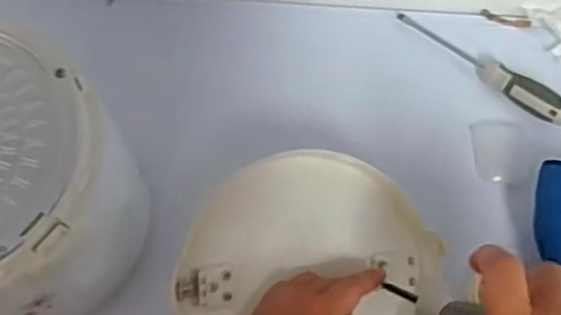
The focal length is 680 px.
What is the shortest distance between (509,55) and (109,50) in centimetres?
39.6

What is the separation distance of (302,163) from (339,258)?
8.6 cm

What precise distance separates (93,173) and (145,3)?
1.053 ft

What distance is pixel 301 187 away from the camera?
552mm

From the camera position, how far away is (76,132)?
17.08 inches

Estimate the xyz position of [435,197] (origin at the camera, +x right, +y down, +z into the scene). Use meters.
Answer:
(0.145, 0.038, 0.630)

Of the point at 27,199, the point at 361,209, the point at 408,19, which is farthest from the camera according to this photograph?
the point at 408,19

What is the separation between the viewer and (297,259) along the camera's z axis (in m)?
0.553

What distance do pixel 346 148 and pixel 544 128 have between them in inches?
7.23

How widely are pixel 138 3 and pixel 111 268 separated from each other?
0.994 ft

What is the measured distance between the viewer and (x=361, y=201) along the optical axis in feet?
1.831

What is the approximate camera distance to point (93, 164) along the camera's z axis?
1.460 ft

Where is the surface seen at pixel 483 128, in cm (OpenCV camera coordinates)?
(19.1, -2.7, 63.7)

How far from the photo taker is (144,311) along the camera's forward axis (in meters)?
0.710

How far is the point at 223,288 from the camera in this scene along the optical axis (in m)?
0.534

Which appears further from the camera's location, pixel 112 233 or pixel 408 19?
pixel 408 19

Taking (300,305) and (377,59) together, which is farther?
(377,59)

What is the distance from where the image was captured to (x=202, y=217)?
53.0 centimetres

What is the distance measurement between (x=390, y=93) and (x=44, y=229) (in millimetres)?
363

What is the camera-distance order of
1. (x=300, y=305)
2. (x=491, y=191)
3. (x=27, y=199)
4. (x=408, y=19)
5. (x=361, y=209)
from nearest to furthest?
(x=27, y=199) → (x=300, y=305) → (x=361, y=209) → (x=491, y=191) → (x=408, y=19)

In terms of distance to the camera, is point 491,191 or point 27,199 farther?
point 491,191

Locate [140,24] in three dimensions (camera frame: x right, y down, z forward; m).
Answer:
(-0.144, -0.137, 0.704)

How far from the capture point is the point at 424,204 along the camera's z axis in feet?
2.069
